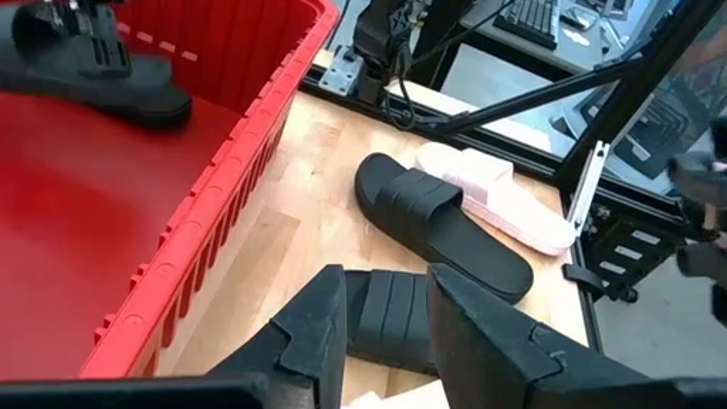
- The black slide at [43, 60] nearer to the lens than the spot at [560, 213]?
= yes
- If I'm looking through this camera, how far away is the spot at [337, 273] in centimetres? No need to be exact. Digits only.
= 10
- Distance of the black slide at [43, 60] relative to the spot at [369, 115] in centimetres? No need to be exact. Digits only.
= 48
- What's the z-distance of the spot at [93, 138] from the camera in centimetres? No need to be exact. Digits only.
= 53
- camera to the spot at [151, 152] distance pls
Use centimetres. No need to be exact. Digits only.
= 54
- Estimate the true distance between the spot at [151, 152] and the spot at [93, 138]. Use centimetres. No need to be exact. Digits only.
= 7
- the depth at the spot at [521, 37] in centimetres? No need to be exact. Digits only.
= 112
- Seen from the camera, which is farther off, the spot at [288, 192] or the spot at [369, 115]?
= spot at [369, 115]
